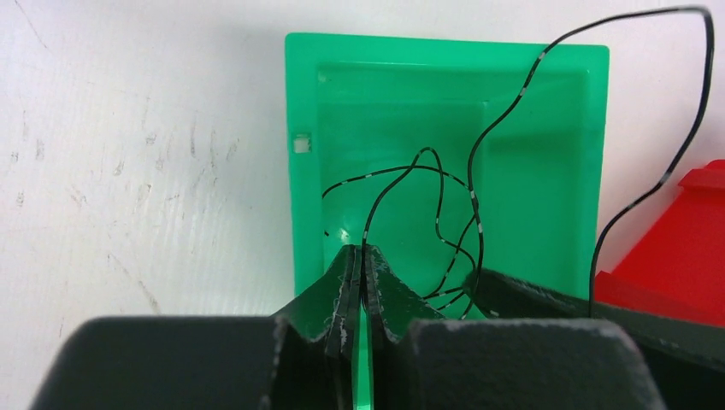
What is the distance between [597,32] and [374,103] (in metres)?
0.152

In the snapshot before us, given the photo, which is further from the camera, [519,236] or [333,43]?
[519,236]

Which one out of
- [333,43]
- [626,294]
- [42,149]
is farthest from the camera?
[626,294]

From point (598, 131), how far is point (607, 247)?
12.9 cm

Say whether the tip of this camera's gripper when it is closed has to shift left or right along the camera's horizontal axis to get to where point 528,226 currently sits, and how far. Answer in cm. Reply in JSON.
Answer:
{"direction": "right", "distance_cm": 8.2}

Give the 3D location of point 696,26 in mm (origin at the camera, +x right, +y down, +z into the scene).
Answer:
(216, -121, 235)

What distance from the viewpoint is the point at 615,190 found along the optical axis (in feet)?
0.784

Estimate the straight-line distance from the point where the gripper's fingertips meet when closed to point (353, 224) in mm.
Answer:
63

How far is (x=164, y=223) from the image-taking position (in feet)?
0.632

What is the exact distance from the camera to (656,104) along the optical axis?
23.7 centimetres

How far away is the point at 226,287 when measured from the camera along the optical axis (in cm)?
20.2

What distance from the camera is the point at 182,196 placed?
0.192 meters

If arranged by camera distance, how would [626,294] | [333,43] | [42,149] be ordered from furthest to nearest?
[626,294] > [42,149] > [333,43]

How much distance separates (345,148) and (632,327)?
0.493 feet

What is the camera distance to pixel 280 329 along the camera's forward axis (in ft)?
0.107

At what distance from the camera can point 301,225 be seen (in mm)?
140

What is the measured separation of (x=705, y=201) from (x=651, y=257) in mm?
48

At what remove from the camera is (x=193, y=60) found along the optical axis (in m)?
0.185

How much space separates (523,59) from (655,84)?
6.33 inches

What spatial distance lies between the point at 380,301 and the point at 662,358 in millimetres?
83

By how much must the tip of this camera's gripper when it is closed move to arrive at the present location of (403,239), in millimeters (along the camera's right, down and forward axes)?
(23, -2, 66)

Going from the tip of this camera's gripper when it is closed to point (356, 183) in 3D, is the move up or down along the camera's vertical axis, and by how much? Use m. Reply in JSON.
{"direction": "up", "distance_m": 0.034}

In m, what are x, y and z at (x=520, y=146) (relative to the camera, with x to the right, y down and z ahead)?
(0.076, -0.032, 0.182)

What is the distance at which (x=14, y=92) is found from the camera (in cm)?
17.4

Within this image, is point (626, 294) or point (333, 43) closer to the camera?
point (333, 43)

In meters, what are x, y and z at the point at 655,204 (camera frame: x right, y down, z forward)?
(0.195, -0.005, 0.244)
